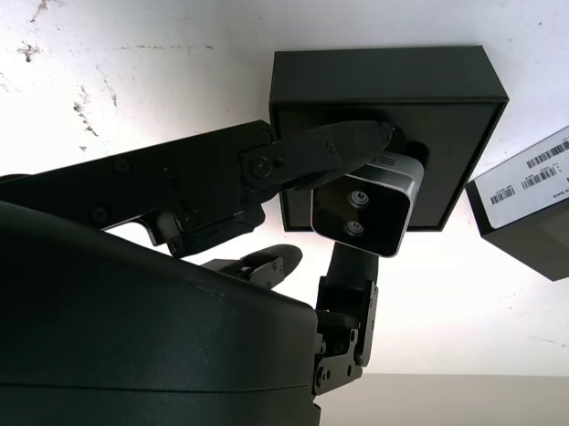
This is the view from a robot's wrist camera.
<question>Tell me the distance between the camera and the lid at (532, 204).
Options: 47 mm | 180 mm | 24 mm | 92 mm</question>
<answer>180 mm</answer>
<question>Compute the depth of the point at (156, 196) in camera coordinates.
Options: 54 mm | 78 mm</question>
<answer>78 mm</answer>
<question>What is the direct line distance between the point at (378, 409) and the lid at (532, 204)?
Options: 152 mm | 678 mm | 321 mm</question>
<answer>678 mm</answer>
